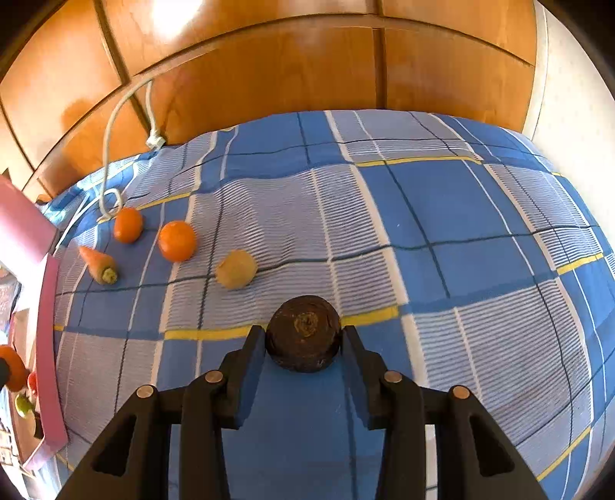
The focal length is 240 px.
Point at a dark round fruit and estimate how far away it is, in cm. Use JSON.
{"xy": [302, 337], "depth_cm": 11.2}
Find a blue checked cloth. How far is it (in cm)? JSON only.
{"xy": [468, 264], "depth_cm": 14.1}
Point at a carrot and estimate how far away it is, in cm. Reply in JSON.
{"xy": [101, 264], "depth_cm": 17.1}
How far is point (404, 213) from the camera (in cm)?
17.3
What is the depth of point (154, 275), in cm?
18.2
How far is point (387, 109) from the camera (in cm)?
28.5
